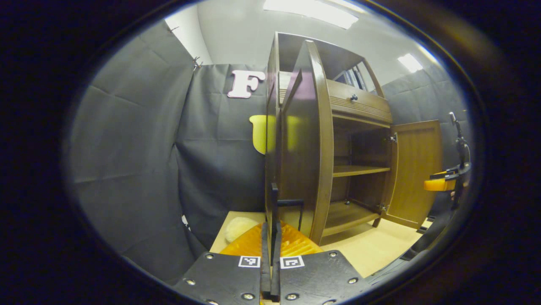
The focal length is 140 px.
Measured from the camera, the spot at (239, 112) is 93.3 centimetres away.
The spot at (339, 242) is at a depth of 34.8 centimetres.
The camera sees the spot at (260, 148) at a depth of 92.0 centimetres.
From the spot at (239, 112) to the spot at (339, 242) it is 104.5 centimetres.
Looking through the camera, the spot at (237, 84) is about 96.1 centimetres away.
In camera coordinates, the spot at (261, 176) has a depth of 92.7 centimetres.
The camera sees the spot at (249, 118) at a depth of 93.9 centimetres.
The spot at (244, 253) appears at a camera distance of 7.8 centimetres.
